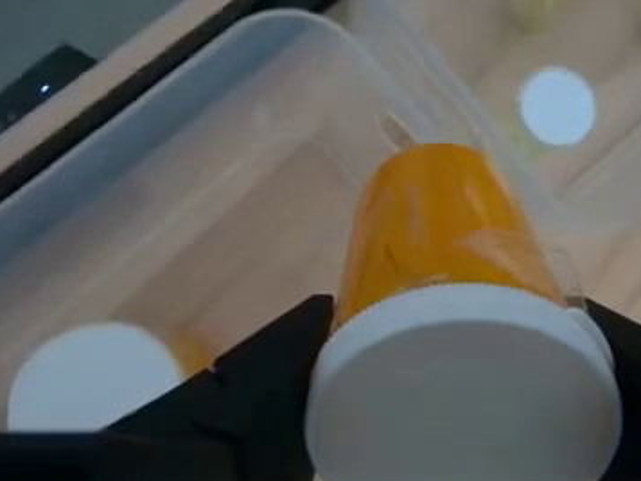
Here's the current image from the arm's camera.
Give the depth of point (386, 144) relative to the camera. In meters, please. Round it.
It's 0.24 meters away.
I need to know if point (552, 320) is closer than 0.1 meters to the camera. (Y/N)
Y.
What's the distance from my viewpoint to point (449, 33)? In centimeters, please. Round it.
Point (449, 33) sits about 24 centimeters away.
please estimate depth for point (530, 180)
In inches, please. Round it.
I'd say 9 inches.
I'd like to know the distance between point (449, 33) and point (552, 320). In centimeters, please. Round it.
They're about 20 centimeters apart.
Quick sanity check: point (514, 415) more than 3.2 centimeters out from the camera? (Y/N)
Y.
